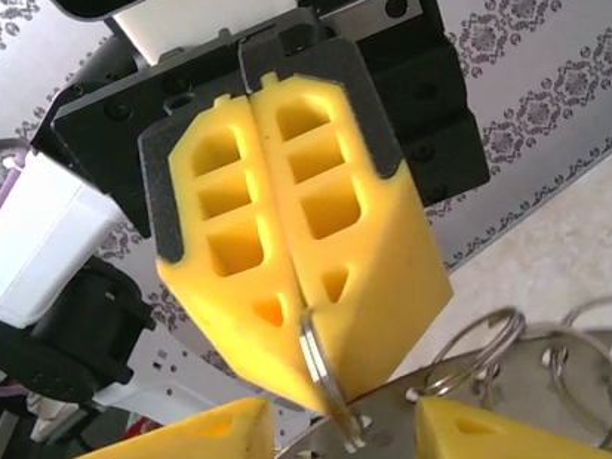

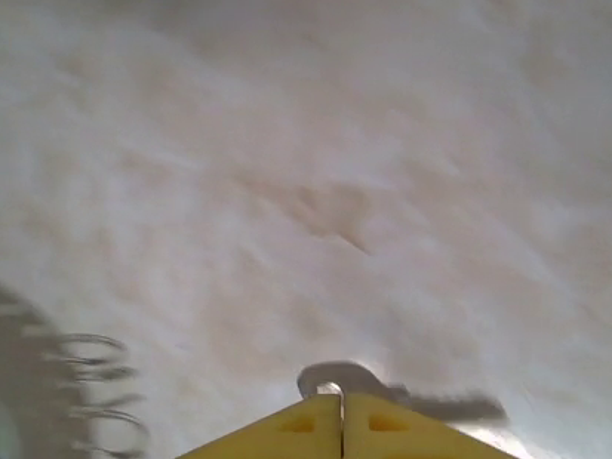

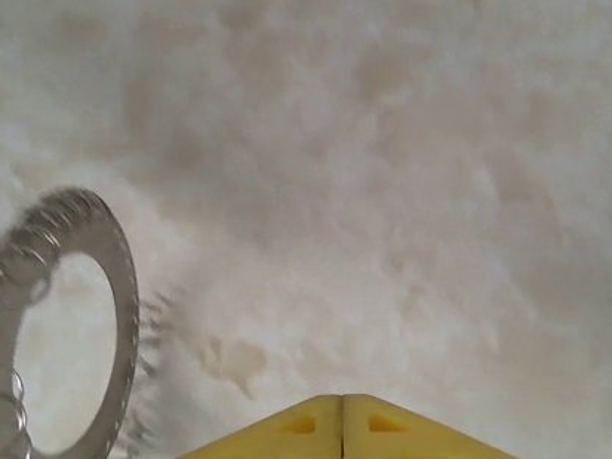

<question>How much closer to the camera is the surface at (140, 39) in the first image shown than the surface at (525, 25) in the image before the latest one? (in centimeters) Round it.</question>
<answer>5</answer>
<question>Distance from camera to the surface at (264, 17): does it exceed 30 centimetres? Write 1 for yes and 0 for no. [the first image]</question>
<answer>0</answer>
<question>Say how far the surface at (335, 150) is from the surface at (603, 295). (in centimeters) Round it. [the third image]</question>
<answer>19</answer>
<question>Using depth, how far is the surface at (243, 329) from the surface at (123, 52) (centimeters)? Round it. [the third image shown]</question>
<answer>26</answer>
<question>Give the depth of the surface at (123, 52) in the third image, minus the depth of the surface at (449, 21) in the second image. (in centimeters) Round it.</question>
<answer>26</answer>
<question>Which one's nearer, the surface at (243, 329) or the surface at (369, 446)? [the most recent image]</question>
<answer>surface at (369, 446)</answer>
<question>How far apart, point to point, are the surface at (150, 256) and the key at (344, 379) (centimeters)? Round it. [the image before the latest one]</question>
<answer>14</answer>
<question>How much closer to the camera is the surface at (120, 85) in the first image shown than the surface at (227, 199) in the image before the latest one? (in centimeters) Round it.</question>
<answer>15</answer>
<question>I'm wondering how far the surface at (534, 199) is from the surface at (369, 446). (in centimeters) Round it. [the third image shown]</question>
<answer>30</answer>
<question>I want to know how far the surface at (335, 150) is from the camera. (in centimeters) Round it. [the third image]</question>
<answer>39</answer>
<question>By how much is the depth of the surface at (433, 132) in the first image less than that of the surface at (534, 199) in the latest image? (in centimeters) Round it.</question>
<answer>18</answer>
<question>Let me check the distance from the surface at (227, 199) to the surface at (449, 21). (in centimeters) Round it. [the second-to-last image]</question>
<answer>14</answer>
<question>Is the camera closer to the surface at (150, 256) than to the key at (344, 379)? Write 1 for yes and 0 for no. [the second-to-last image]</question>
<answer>0</answer>
